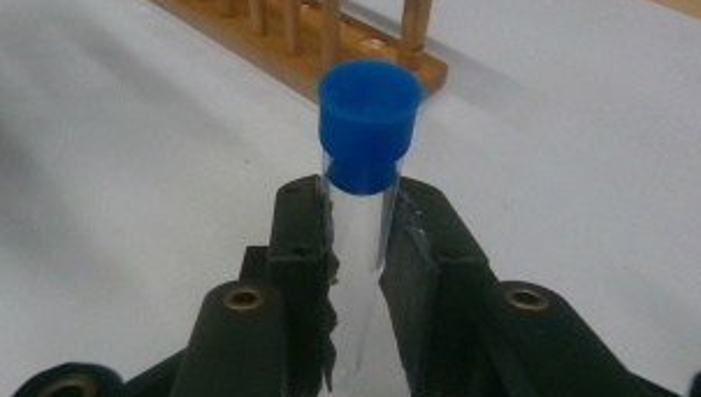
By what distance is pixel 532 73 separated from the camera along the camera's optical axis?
326 mm

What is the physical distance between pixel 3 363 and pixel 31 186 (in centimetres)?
9.4

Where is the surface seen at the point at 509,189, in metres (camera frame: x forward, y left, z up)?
(0.262, -0.079, 0.005)

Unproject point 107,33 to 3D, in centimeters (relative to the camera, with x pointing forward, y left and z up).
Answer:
(33.1, 16.6, 11.3)

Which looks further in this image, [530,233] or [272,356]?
[530,233]

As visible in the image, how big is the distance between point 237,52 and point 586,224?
0.734ft

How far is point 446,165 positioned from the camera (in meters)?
0.270

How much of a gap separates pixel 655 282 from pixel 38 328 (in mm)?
264

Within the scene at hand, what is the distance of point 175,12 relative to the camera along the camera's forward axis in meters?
0.342

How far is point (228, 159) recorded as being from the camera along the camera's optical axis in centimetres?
26.3

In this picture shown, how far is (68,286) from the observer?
0.688ft

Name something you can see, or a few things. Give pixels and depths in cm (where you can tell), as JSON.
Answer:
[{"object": "tube", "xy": [360, 254], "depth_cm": 8.2}, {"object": "wooden rack", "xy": [302, 5]}]

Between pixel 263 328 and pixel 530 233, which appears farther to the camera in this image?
pixel 530 233

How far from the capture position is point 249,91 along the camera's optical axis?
29.9 cm

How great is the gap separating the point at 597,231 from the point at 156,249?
0.679 feet

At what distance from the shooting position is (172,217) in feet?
0.779

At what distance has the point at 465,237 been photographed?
82mm

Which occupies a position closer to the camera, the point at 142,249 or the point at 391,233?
the point at 391,233
